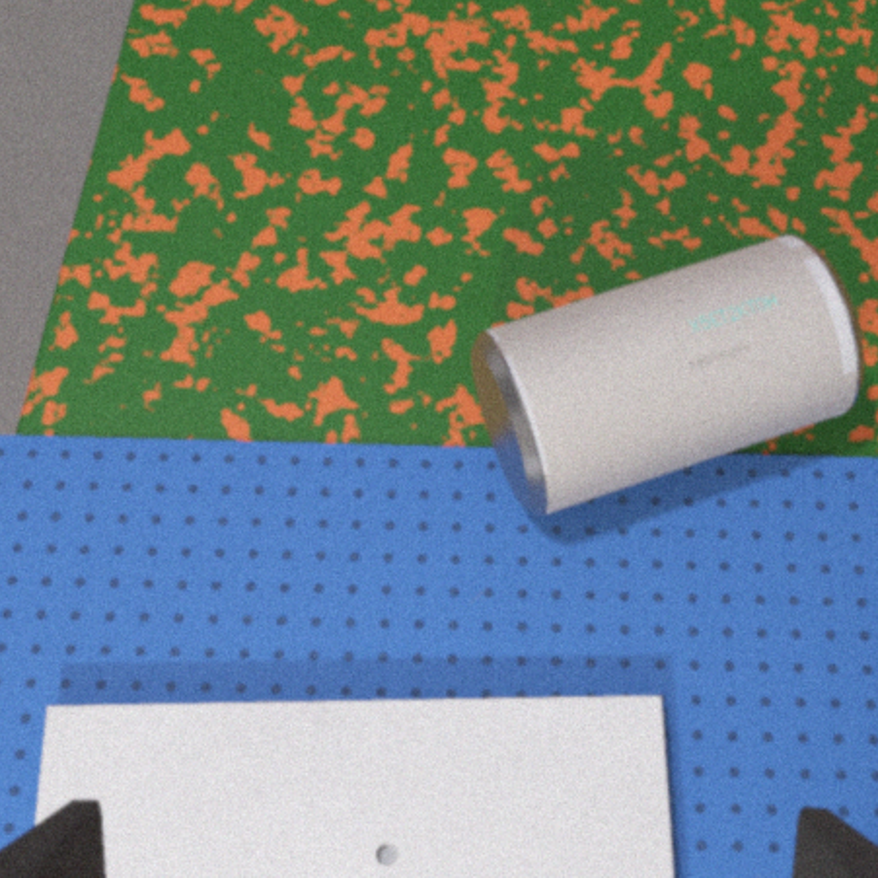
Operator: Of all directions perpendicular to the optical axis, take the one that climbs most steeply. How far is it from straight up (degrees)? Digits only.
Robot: 68
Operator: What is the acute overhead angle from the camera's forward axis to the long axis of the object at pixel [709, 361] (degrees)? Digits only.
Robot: 73
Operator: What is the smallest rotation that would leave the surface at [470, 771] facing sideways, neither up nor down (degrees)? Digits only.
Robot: 90
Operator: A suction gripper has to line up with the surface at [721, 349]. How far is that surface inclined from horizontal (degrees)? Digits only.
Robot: 18
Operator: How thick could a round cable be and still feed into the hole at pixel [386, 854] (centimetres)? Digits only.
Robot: 0.7
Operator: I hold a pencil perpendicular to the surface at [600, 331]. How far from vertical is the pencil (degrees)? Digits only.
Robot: 16
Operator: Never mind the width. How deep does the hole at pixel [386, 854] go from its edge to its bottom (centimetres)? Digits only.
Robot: 0.5
